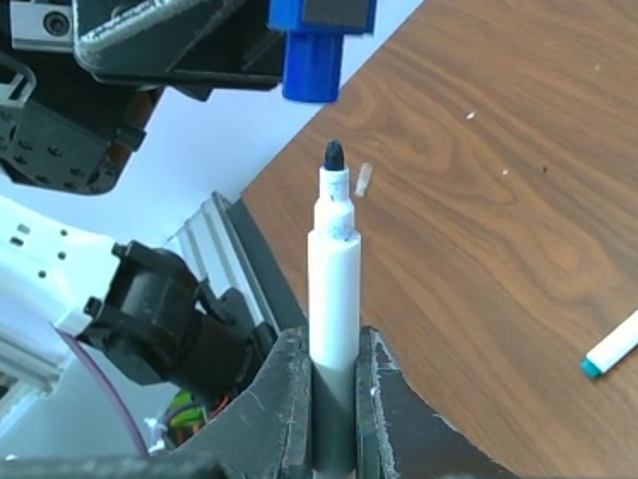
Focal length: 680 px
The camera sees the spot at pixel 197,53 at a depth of 16 centimeters.
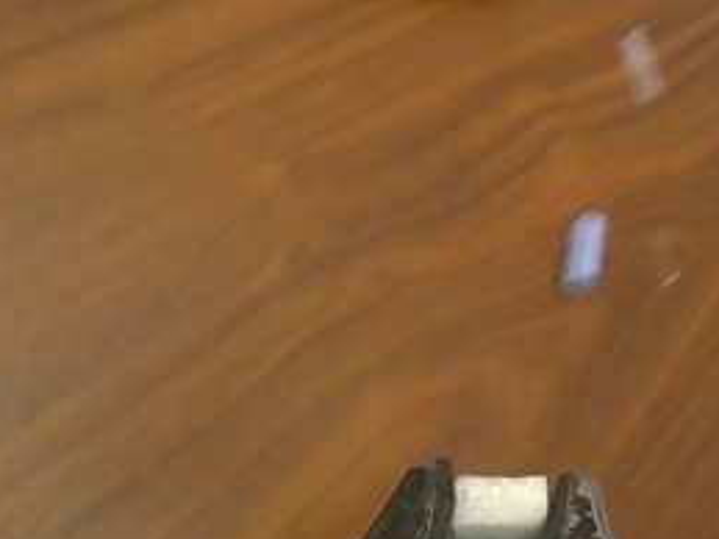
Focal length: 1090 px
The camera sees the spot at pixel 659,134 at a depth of 51 centimeters.
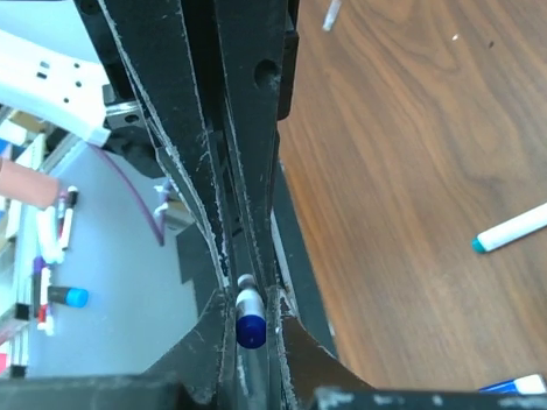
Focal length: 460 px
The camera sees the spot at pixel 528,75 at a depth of 35 centimeters.
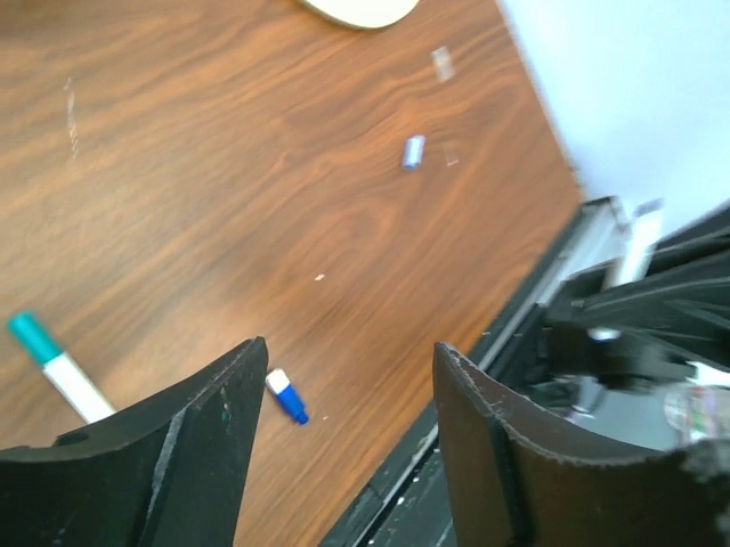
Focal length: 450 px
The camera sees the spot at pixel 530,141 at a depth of 57 centimeters.
